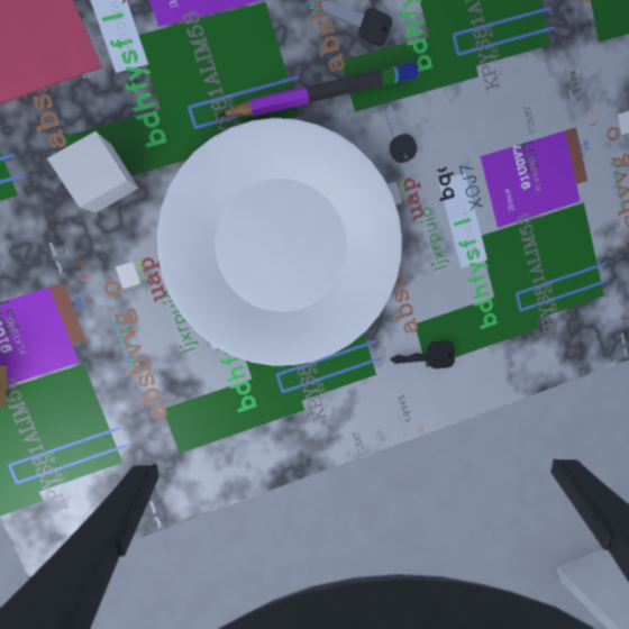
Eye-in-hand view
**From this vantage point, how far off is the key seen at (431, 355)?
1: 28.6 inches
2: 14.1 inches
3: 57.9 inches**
2

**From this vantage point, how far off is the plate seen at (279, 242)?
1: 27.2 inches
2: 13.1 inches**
2

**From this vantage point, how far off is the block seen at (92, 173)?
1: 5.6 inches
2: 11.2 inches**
2

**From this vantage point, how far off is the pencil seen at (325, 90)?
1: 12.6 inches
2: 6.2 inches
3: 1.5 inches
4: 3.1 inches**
1

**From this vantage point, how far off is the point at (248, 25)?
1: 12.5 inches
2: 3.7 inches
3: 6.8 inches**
1

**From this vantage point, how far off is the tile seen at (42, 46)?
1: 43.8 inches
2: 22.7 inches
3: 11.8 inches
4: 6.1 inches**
3

